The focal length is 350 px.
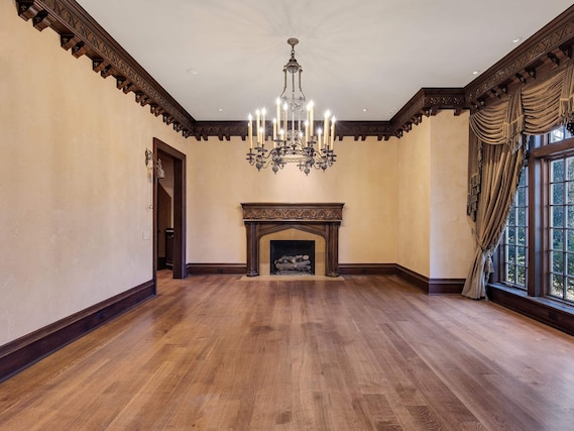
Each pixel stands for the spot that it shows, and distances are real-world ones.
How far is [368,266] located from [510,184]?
11.6ft

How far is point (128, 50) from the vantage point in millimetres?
4381

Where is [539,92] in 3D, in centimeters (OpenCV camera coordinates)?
(292, -143, 396)

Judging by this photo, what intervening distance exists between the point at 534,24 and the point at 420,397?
3.92m

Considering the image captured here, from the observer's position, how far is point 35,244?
3.11 meters

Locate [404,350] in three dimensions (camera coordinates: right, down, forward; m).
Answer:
(1.11, 1.28, 3.28)

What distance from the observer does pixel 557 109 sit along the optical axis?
3.60m

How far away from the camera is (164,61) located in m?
4.64

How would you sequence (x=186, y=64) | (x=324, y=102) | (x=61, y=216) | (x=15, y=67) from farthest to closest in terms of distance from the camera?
1. (x=324, y=102)
2. (x=186, y=64)
3. (x=61, y=216)
4. (x=15, y=67)

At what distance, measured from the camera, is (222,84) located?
17.7 feet

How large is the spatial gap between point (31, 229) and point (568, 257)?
560cm

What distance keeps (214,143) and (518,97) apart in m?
5.57

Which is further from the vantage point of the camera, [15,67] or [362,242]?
[362,242]

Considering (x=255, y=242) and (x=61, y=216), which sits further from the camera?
(x=255, y=242)

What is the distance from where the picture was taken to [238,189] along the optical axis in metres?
7.59

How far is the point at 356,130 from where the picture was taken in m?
7.45

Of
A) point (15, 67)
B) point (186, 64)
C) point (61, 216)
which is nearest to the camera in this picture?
point (15, 67)

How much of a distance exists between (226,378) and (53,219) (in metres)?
2.19

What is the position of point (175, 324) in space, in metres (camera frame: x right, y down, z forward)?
(-1.32, 1.28, 4.17)

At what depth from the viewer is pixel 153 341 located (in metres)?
3.61

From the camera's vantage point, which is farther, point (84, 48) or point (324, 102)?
point (324, 102)

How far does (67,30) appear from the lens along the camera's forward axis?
3.44 m

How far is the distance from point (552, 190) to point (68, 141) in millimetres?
5618
